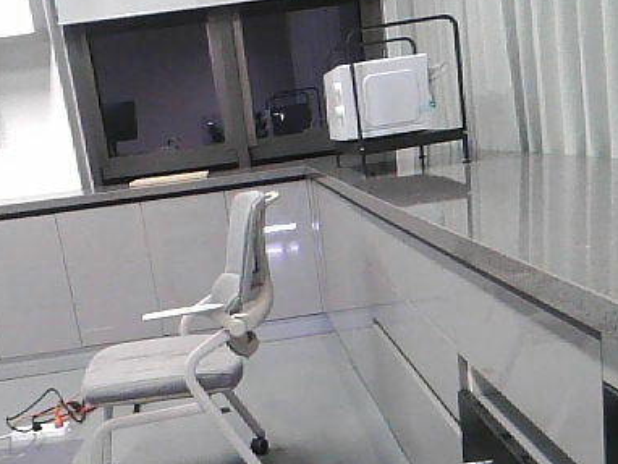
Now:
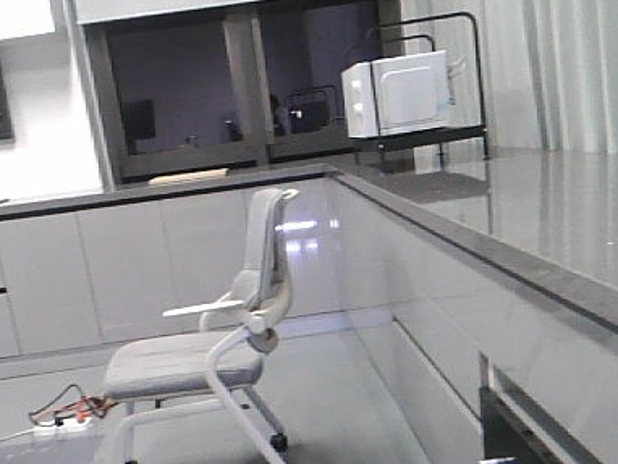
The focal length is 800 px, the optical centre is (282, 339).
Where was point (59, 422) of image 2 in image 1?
[36, 427]
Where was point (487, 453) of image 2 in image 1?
[466, 456]
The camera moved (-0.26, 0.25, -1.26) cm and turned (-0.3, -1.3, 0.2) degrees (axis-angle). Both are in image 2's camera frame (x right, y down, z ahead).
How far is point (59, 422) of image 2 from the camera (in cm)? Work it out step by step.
In image 1: (36, 427)
Lens distortion: small
Corrected for the turn = (36, 427) rotated by (0.3, 1.3, -0.2) degrees = (56, 423)
Parallax in x = 56 - 59 = -3 px, too small to triangulate
Depth ≈ 324.3 cm
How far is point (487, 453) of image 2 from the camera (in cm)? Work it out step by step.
In image 1: (466, 456)
Lens distortion: small
Corrected for the turn = (466, 456) rotated by (0.3, 1.3, -0.2) degrees = (485, 452)
Parallax in x = 485 - 487 = -2 px, too small to triangulate
Depth ≈ 142.0 cm
